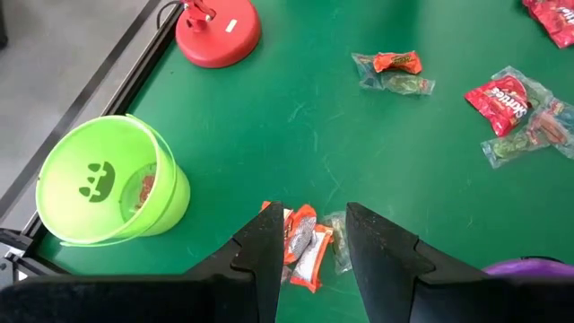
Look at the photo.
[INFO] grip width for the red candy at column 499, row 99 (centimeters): 6.7
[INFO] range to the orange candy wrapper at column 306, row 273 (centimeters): 35.7
